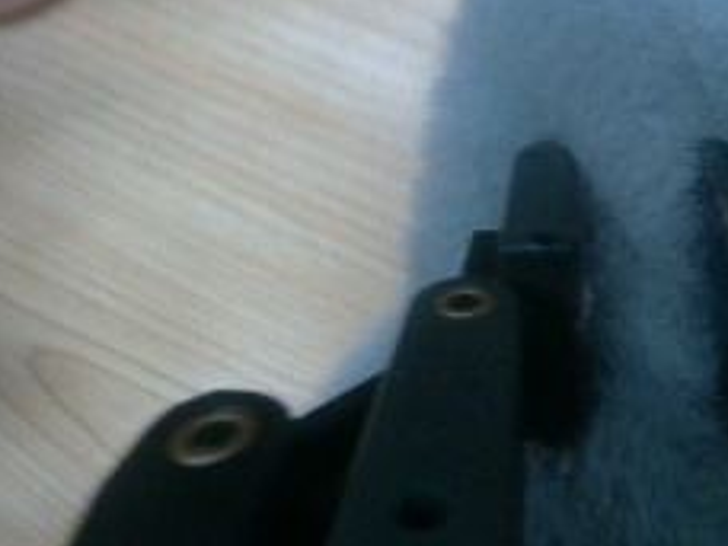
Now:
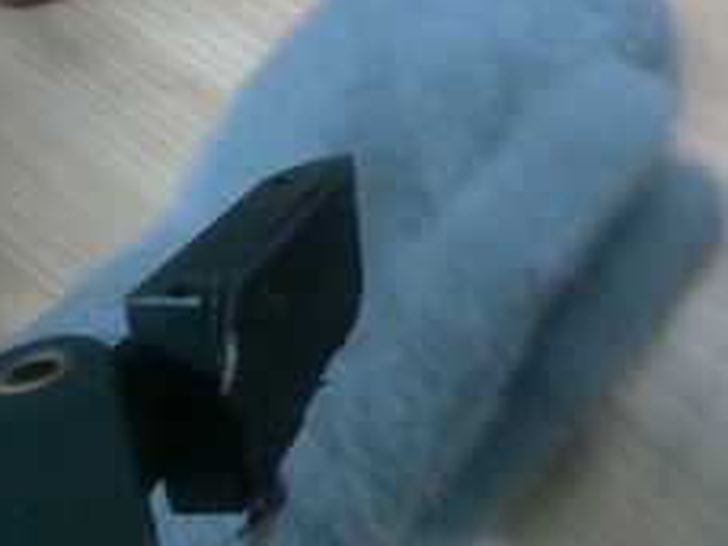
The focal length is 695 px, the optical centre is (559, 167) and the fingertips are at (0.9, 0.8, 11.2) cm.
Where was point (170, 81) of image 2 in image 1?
[241, 94]
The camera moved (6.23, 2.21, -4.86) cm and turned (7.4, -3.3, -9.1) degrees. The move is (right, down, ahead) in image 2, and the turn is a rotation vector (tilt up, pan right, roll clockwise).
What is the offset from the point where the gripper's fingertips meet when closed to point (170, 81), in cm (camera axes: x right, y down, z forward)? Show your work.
In image 1: (241, 94)
Lens distortion: small
Without the rotation = (241, 94) rotated by (-7.4, 3.3, 9.1) degrees = (299, 140)
Parallax in x = 299 − 170 = 129 px
Pixels from centre = 299 − 559 = -260 px
Depth = (focal length × move right − pixels from centre × move ahead) / parallax = (695 × 6.23 − (-260) × (-4.86)) / 129 = (4329.85 − 1263.6) / 129 = 3066.25 / 129 = 23.8 cm
Right of the camera = (x − centre x) × depth / focal length = (170 − 559) × 23.8 / 695 = -13.3 cm
Down from the camera = (y − centre y) × depth / focal length = (81 − 167) × 23.8 / 695 = -2.9 cm
From the fingertips = (right, down, depth) − fingertips = (-13.3, -2.9, 23.8) − (0.9, 0.8, 11.2) = (-14.2, -3.7, 12.6) cm
If I closed now, would that point be between the fingertips? no
